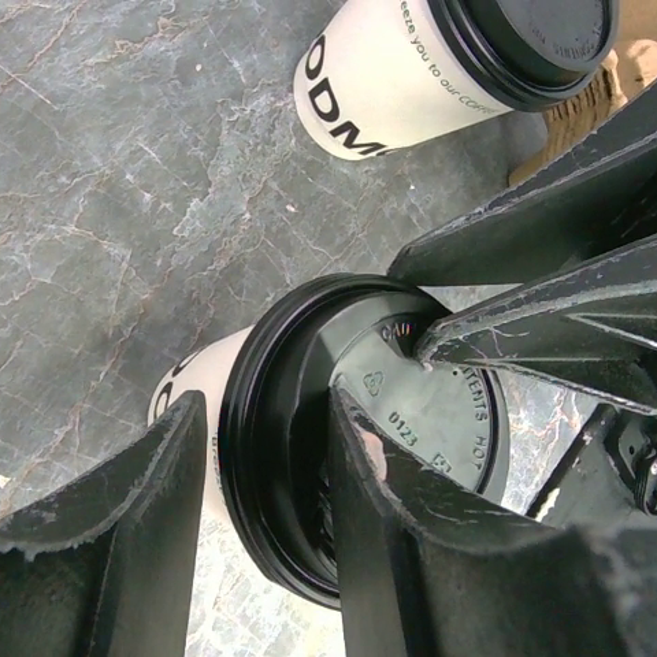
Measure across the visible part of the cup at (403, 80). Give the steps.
Real size ≈ 12.5 cm
Endpoints: (294, 80), (589, 80)
Size in pixels = 589 − 294 = 295 px
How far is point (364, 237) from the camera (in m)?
0.302
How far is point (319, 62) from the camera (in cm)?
25.9
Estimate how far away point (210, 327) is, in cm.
25.6
